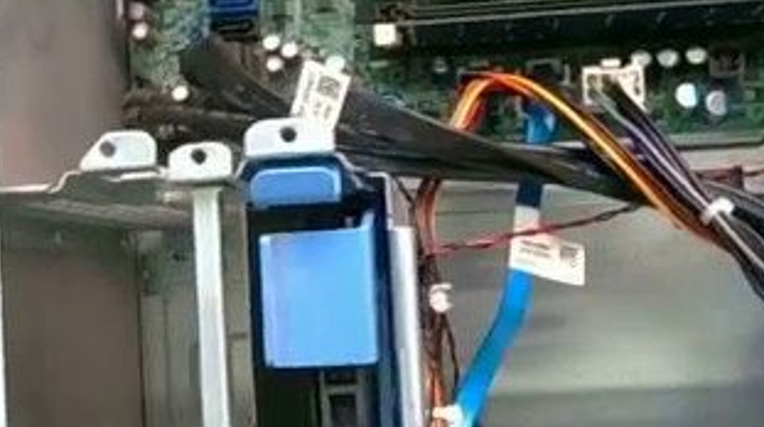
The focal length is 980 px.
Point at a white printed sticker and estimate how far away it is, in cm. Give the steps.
Pixel: (549, 256)
Edges: (512, 247), (584, 265)
Apparent span = √((584 - 512)² + (265 - 247)²) = 74 px
Real span ≈ 2.3 cm
Distance from the camera = focal length × real span / apparent span = 980 × 2.3 / 74 = 30.5 cm
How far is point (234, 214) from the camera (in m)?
0.197
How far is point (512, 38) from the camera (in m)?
0.312
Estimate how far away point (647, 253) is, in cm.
33.8
